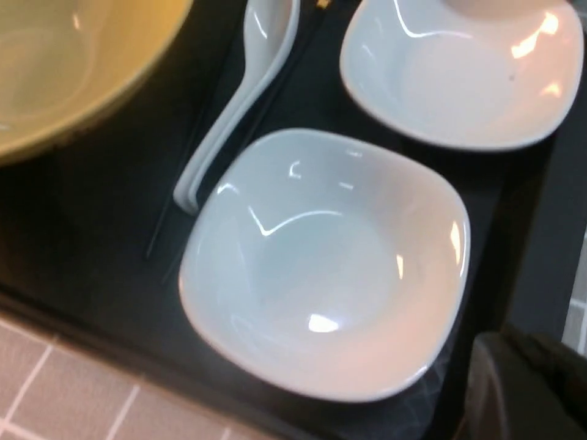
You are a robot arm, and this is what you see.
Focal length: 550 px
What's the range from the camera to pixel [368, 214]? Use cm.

That's 30.0 centimeters.

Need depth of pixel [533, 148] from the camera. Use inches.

Maybe 12.2 inches.

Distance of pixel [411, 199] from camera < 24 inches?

Yes.

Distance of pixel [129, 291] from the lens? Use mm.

Depth: 293 millimeters.

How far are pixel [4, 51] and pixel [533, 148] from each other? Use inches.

roughly 12.9 inches

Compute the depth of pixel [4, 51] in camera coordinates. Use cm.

It's roughly 36.0 centimeters from the lens.

